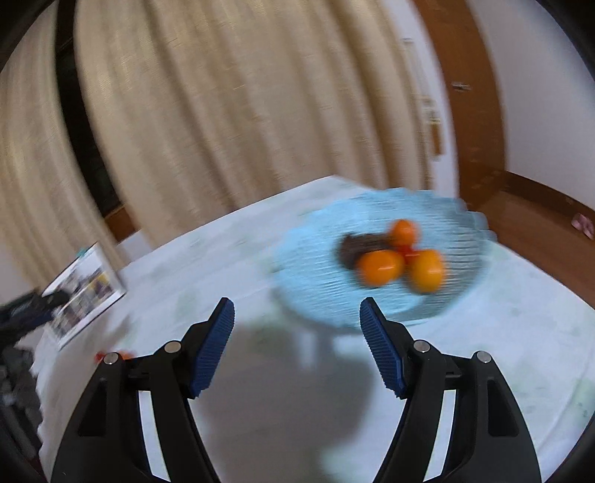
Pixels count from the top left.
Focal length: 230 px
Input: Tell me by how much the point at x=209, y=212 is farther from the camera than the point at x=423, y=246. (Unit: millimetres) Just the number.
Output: 540
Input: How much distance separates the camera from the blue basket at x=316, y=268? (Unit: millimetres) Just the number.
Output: 258
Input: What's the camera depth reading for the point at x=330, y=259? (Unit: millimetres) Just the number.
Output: 272
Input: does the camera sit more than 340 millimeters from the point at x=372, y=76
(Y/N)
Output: Y
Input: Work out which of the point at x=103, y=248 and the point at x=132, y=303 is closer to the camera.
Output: point at x=132, y=303
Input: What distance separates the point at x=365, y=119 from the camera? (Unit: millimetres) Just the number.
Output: 711
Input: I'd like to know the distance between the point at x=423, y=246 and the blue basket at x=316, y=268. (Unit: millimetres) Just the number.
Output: 129
